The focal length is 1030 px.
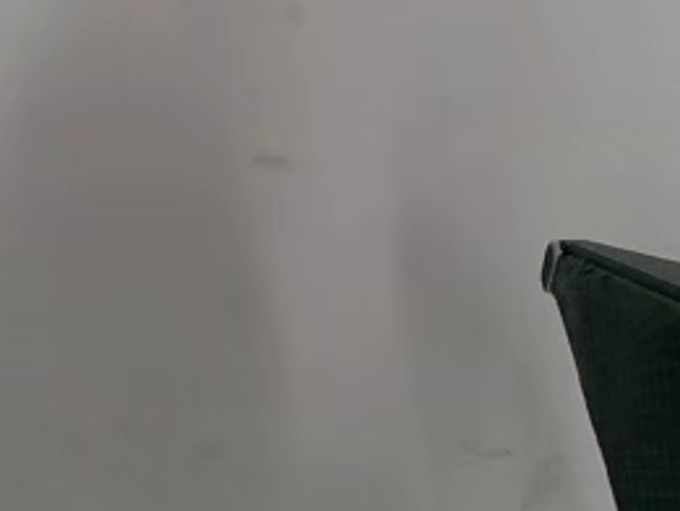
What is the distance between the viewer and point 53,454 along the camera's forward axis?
0.427 feet

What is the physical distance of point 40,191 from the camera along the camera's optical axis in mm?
158

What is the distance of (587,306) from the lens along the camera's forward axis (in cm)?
10.3

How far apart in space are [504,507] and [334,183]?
5.8cm

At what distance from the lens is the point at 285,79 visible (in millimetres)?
184

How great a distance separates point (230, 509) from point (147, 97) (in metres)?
0.076

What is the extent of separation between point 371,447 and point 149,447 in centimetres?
2.9

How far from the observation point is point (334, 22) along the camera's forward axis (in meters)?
0.196

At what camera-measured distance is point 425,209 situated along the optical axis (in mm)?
169

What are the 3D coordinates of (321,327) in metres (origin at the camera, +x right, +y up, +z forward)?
(-0.003, -0.010, 0.151)

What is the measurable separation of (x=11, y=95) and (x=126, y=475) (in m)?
0.074

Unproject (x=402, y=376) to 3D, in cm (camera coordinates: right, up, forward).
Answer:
(0.8, -1.7, 14.8)

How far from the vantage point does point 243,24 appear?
0.629ft

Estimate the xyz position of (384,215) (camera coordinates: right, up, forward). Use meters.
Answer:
(0.006, 0.007, 0.167)

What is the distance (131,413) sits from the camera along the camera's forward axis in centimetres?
13.7

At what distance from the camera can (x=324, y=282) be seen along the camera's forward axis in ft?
0.515

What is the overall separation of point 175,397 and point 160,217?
3.2cm
